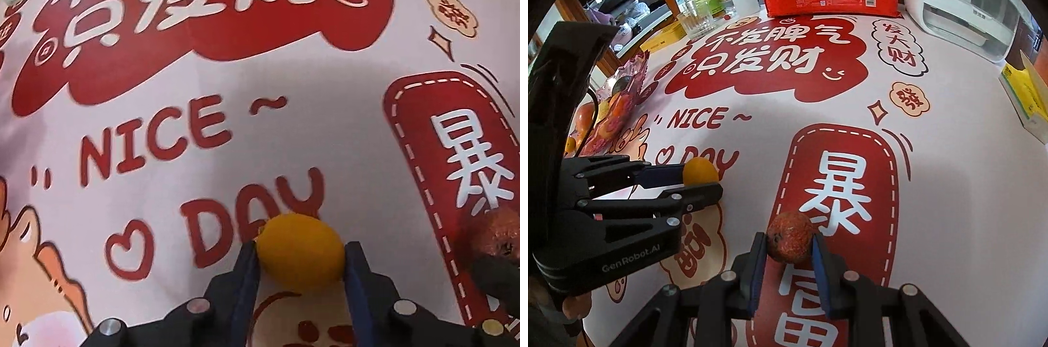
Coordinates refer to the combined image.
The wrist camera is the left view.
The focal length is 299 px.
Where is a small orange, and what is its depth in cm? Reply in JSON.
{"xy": [301, 251], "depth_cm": 10.6}
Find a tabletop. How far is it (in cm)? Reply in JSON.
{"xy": [250, 79], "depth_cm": 16.1}
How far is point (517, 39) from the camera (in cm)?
20.3
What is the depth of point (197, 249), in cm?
12.9
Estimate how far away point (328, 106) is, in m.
0.16
